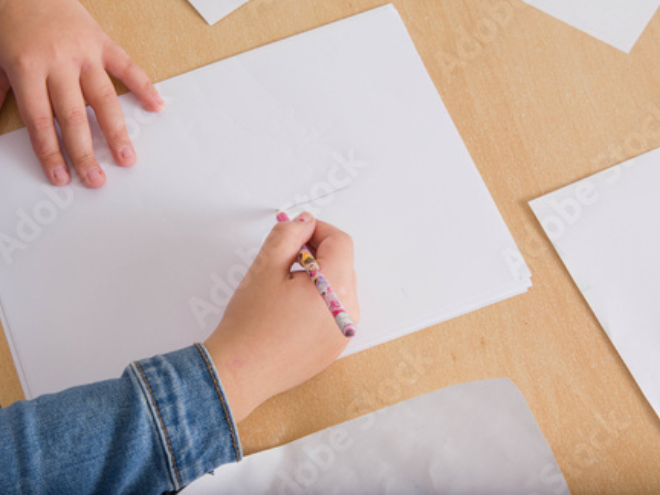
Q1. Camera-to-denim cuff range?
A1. The camera is 46.2 centimetres from the denim cuff.

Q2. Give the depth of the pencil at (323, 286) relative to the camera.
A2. It's 48.2 centimetres away.

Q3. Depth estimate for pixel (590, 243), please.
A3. About 51.9 centimetres.

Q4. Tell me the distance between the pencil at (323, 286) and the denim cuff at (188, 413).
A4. The distance is about 10.9 centimetres.

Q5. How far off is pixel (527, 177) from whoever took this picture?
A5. Looks like 53.9 centimetres.

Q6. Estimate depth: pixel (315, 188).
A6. Around 53.1 centimetres.

